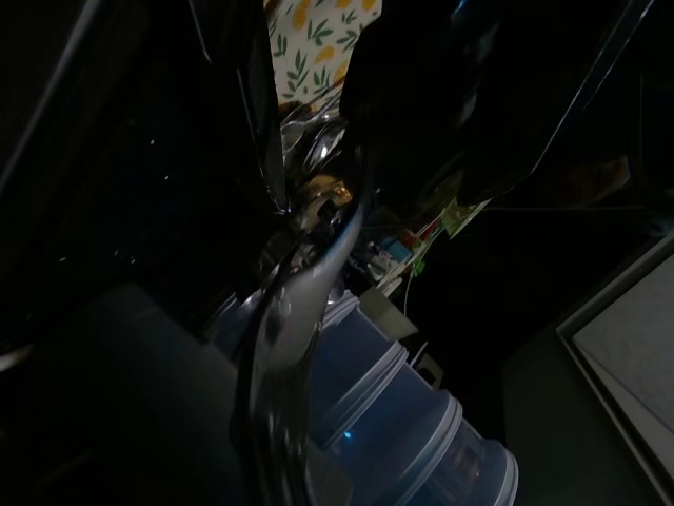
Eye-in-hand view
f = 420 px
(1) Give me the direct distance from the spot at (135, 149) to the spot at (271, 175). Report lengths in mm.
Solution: Roughly 201mm.
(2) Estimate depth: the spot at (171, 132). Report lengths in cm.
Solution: The depth is 26.2cm.
